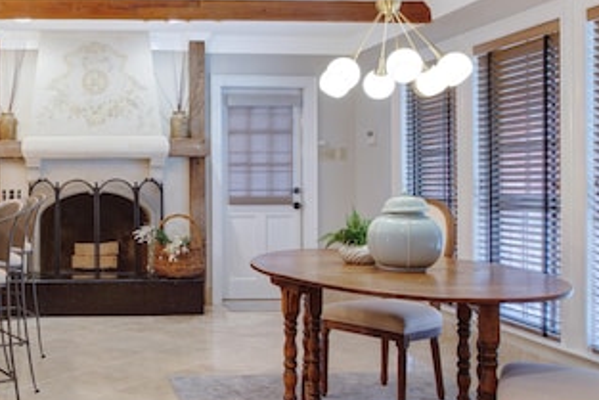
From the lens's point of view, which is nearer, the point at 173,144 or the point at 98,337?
the point at 98,337

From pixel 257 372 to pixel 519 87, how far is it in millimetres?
2292

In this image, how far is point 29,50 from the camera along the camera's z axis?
6074 millimetres

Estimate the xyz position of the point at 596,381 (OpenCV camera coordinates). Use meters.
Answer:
(0.91, 0.57, 2.36)

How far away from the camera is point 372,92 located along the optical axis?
11.1ft

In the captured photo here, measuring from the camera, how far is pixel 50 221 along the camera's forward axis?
241 inches

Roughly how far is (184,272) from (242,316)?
1.98 feet

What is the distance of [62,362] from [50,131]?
2.37m

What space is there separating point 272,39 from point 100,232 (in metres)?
2.33

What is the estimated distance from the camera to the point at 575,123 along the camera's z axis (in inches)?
154

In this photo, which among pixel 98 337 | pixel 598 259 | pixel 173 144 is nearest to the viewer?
pixel 598 259

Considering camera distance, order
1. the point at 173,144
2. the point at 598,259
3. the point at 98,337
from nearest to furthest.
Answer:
the point at 598,259 → the point at 98,337 → the point at 173,144

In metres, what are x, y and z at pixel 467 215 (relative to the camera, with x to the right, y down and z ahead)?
(1.10, 0.10, 4.92)

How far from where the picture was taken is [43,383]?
150 inches

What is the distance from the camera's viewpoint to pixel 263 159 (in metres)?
6.72

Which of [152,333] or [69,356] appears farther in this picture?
[152,333]

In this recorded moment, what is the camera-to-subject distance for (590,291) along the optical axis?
383 cm

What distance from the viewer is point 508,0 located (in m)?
4.51

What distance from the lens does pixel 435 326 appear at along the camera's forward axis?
3377 mm

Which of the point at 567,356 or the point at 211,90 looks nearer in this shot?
the point at 567,356

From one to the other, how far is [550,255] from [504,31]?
4.59 feet

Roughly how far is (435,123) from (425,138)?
0.19 metres

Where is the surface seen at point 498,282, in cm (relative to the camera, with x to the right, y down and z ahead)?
(69, 29, 264)
